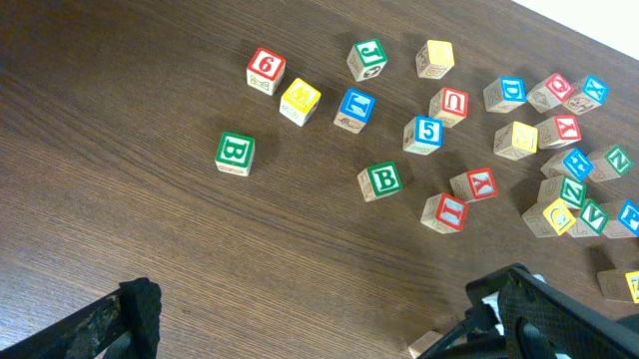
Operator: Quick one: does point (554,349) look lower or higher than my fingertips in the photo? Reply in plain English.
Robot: Point (554,349) is lower in the photo.
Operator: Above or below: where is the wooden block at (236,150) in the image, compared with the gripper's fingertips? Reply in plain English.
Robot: In the image, the wooden block at (236,150) is above the gripper's fingertips.
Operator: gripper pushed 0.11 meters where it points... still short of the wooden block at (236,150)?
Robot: yes
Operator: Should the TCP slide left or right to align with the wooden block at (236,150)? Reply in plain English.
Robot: Left, no doubt.
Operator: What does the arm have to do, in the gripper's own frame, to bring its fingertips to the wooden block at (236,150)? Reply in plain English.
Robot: Move 0.077 meters left, 0.034 meters down and 0.210 meters forward.
